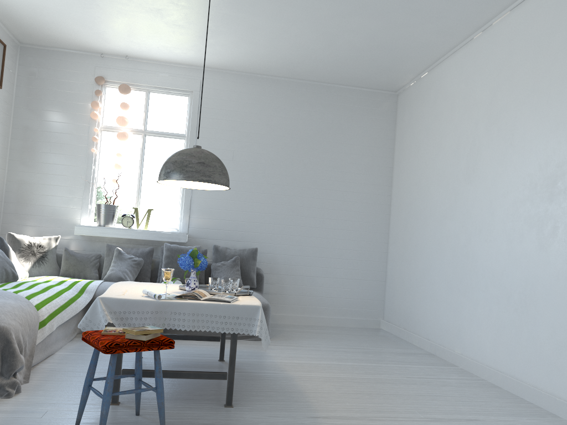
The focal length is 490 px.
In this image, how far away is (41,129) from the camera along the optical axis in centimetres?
684

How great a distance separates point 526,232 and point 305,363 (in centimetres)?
240

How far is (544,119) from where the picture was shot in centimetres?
427

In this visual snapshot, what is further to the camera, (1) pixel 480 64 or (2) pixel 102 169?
(2) pixel 102 169

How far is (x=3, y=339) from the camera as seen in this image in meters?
3.41

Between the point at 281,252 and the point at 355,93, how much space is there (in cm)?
272

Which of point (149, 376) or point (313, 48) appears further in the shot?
point (313, 48)

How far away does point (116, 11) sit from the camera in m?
5.63

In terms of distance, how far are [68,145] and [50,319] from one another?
3329 millimetres

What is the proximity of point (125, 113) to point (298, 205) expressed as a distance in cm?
285

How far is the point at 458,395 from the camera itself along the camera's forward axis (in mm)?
4132

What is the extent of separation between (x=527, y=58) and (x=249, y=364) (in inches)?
152

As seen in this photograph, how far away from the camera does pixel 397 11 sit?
16.8ft

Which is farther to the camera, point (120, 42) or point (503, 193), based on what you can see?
point (120, 42)

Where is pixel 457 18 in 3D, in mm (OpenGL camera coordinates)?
(1838, 2143, -5183)

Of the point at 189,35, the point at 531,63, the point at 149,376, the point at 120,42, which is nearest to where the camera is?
the point at 149,376

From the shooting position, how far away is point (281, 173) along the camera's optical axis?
738 cm

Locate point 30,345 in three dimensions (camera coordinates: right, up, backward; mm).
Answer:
(-1980, -967, -3838)

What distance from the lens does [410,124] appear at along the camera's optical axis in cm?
711

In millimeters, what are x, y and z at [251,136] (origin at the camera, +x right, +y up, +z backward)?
(-483, 1268, -7320)

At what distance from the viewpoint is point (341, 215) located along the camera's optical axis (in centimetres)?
751

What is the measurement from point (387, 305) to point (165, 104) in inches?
176

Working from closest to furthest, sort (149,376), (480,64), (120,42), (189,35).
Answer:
(149,376) → (480,64) → (189,35) → (120,42)
